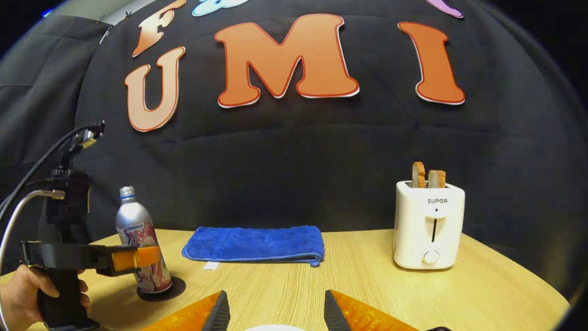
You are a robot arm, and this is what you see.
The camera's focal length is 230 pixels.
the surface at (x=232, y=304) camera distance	25.4cm
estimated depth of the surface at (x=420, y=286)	25.9cm
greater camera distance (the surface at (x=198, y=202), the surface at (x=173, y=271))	the surface at (x=198, y=202)
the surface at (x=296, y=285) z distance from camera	31.7cm
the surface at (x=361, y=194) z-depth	54.5cm
